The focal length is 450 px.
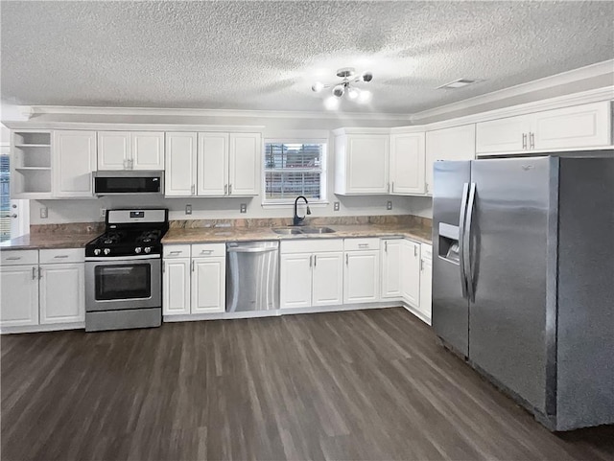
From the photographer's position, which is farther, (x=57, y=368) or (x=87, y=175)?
(x=87, y=175)

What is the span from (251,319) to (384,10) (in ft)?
11.4

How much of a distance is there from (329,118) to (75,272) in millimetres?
3348

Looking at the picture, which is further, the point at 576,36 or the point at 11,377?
the point at 11,377

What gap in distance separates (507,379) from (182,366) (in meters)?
2.42

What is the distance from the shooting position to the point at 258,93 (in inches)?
168

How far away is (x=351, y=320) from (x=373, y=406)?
1803 millimetres

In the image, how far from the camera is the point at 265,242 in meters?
4.76

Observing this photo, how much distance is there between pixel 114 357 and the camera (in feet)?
12.5

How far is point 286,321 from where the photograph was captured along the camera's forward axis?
476 centimetres

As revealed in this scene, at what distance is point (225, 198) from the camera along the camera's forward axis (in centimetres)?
538

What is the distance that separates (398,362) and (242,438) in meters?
1.58

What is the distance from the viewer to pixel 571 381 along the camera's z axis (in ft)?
8.96

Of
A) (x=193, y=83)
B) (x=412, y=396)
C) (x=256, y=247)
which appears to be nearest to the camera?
(x=412, y=396)

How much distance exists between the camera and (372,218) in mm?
5852

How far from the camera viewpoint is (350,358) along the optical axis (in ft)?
12.5

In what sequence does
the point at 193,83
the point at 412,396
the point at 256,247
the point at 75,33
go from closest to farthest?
the point at 75,33
the point at 412,396
the point at 193,83
the point at 256,247

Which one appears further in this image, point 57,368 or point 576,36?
point 57,368

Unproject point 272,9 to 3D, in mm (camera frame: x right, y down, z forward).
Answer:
(-165, -1076, 2197)

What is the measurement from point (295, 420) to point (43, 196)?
3.60 metres

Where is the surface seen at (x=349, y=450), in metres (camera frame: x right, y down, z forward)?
(0.24, 1.23, 2.52)

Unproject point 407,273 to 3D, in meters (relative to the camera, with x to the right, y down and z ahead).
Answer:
(1.11, 0.48, 5.00)

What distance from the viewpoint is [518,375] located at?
2951mm
